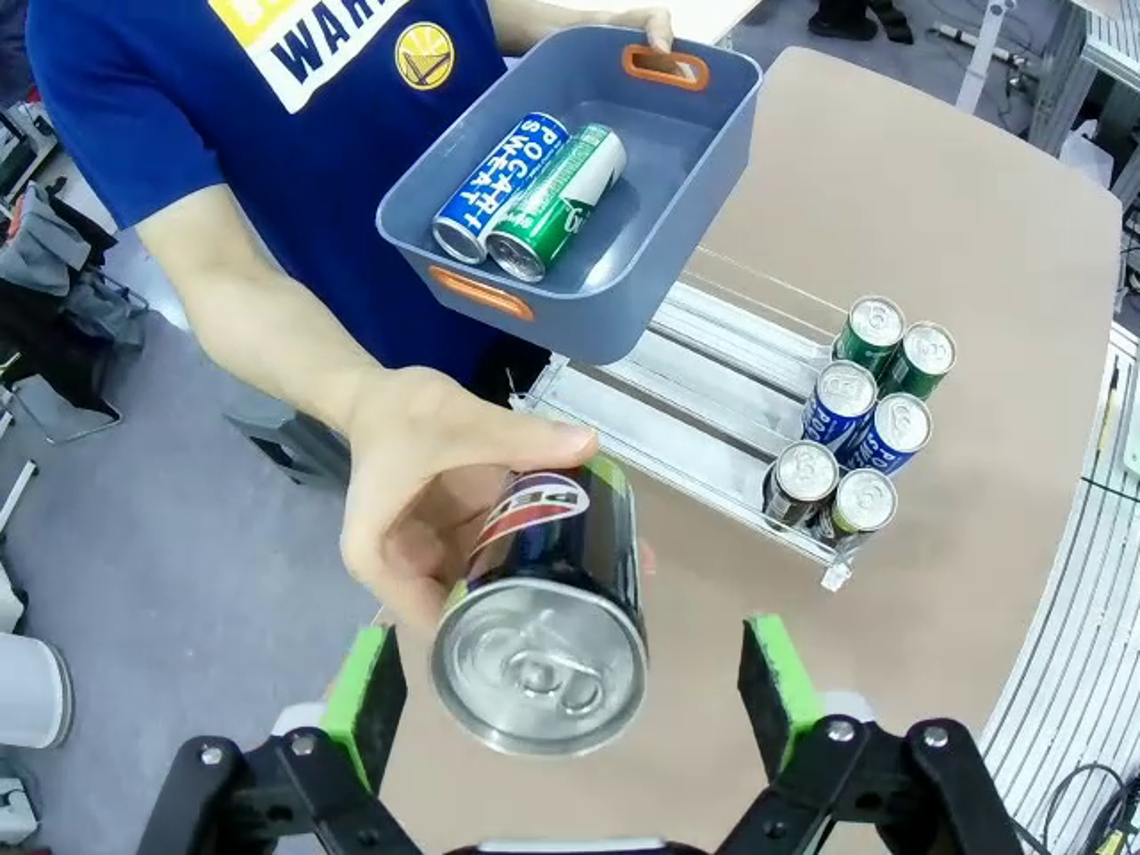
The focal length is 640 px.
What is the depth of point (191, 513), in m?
1.74
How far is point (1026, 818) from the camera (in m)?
0.54
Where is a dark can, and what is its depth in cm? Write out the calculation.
Position in the image: (802, 480)
Endpoints: (773, 461), (820, 503)
Size in pixels = √((820 - 773)² + (503 - 461)²) = 63 px
Actual size ≈ 5.2 cm
Depth = focal length × actual size / size in pixels = 640 × 5.2 / 63 = 52.8 cm
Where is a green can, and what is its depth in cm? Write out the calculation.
Position in the image: (553, 209)
Endpoints: (534, 181), (583, 220)
Size in pixels = √((583 - 534)² + (220 - 181)²) = 63 px
Actual size ≈ 4.7 cm
Depth = focal length × actual size / size in pixels = 640 × 4.7 / 63 = 47.7 cm
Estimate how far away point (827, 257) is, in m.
0.71
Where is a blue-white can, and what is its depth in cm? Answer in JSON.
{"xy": [841, 401], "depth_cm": 49.6}
